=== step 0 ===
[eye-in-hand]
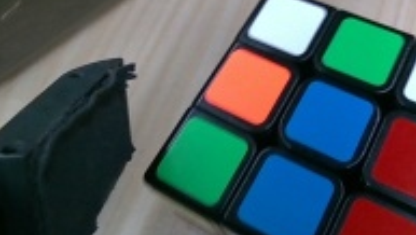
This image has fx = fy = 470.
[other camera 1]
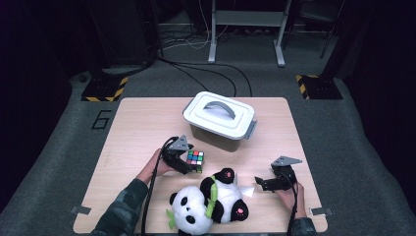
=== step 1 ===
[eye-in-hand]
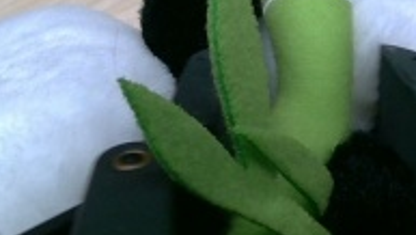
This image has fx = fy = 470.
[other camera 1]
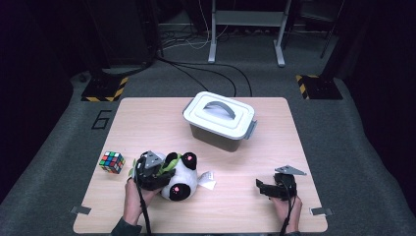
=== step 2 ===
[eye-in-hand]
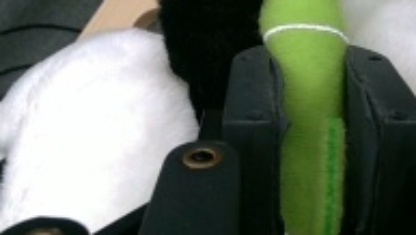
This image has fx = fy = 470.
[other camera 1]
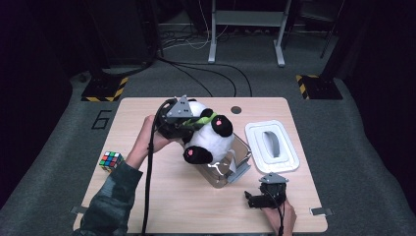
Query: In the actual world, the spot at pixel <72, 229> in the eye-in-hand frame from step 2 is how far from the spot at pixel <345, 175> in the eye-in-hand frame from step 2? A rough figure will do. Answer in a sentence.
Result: Between the spot at pixel <72, 229> in the eye-in-hand frame from step 2 and the spot at pixel <345, 175> in the eye-in-hand frame from step 2, the distance is 5 centimeters.
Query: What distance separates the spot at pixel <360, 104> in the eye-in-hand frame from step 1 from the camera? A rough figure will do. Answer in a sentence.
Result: The spot at pixel <360, 104> in the eye-in-hand frame from step 1 has a depth from the camera of 11 centimeters.
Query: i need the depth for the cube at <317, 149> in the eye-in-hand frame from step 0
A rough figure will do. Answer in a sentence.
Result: In camera coordinates, the cube at <317, 149> in the eye-in-hand frame from step 0 has a depth of 9 centimeters.
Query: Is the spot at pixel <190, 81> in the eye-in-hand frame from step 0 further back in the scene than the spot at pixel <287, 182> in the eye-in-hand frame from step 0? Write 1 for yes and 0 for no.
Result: 1
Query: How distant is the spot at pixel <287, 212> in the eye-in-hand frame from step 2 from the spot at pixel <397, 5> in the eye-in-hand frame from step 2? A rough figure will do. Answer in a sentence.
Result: The spot at pixel <287, 212> in the eye-in-hand frame from step 2 lies at a distance from the spot at pixel <397, 5> in the eye-in-hand frame from step 2 of about 7 centimeters.
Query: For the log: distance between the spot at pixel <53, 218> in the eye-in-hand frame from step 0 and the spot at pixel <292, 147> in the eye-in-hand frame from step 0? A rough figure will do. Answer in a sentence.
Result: The segment joining the spot at pixel <53, 218> in the eye-in-hand frame from step 0 and the spot at pixel <292, 147> in the eye-in-hand frame from step 0 has a length of 4 centimeters.
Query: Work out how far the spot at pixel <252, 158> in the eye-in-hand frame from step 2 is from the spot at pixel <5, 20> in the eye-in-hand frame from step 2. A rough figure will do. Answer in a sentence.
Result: The segment joining the spot at pixel <252, 158> in the eye-in-hand frame from step 2 and the spot at pixel <5, 20> in the eye-in-hand frame from step 2 has a length of 181 centimeters.
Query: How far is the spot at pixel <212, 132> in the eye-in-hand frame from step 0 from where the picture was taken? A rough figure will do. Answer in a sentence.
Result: The spot at pixel <212, 132> in the eye-in-hand frame from step 0 sits 9 centimeters from the camera.
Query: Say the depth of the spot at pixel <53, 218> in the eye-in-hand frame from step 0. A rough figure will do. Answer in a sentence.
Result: The camera sees the spot at pixel <53, 218> in the eye-in-hand frame from step 0 at a depth of 7 centimeters.
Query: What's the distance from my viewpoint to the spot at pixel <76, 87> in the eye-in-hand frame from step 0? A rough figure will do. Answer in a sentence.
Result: The scene depth at the spot at pixel <76, 87> in the eye-in-hand frame from step 0 is 9 centimeters.
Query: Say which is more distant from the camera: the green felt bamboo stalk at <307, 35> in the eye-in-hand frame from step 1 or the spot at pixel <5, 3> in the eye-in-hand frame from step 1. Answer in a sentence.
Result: Of the pair the green felt bamboo stalk at <307, 35> in the eye-in-hand frame from step 1 and the spot at pixel <5, 3> in the eye-in-hand frame from step 1, the one farther out is the spot at pixel <5, 3> in the eye-in-hand frame from step 1.
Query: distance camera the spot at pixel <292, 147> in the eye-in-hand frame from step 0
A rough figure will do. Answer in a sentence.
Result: Along the camera's viewing axis, the spot at pixel <292, 147> in the eye-in-hand frame from step 0 is 9 centimeters out.
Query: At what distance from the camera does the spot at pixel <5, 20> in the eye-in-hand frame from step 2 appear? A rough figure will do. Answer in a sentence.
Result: Looking through the camera, the spot at pixel <5, 20> in the eye-in-hand frame from step 2 is about 170 centimeters away.
